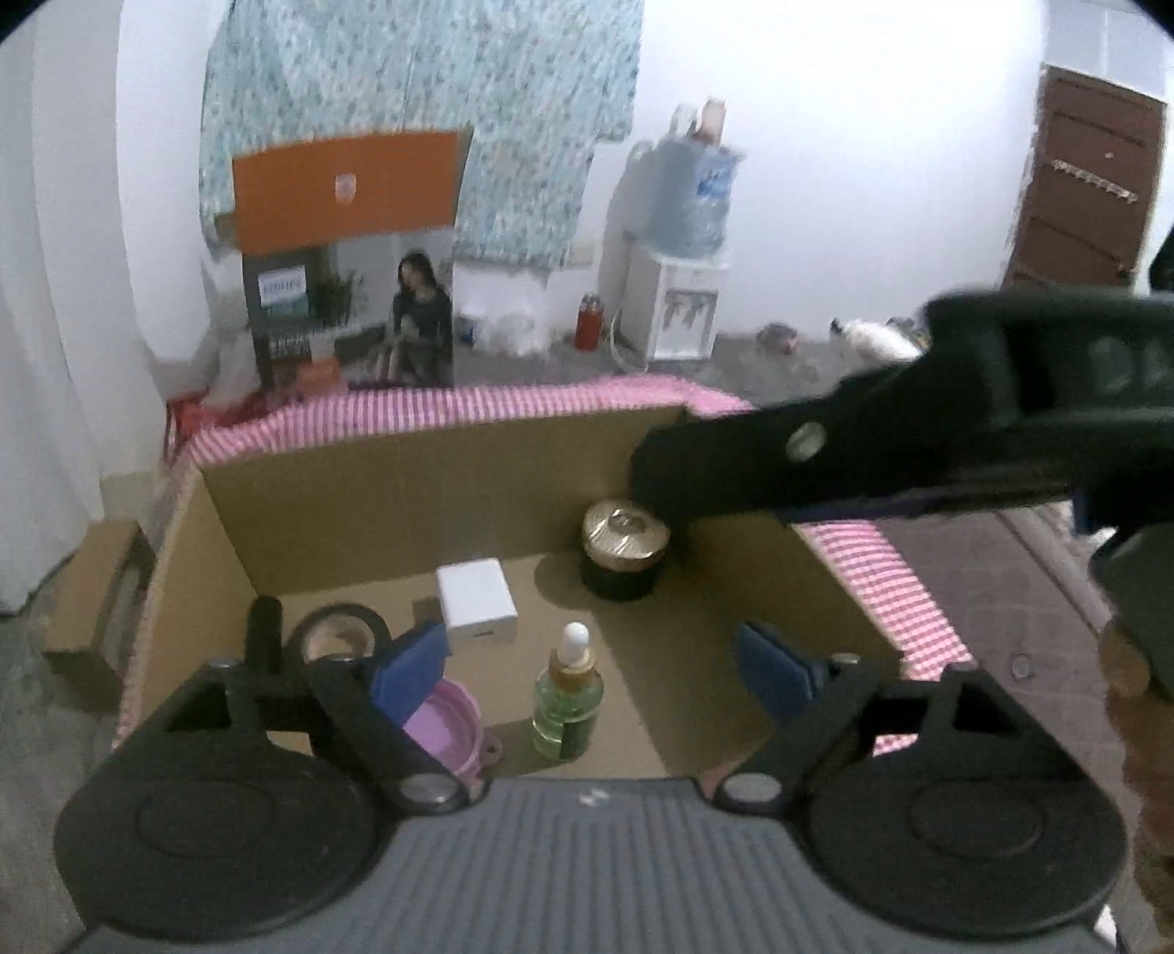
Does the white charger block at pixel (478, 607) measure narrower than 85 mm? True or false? true
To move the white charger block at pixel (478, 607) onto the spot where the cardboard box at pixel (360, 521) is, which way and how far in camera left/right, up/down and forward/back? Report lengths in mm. left by 78 mm, up by 50 mm and forward by 9 mm
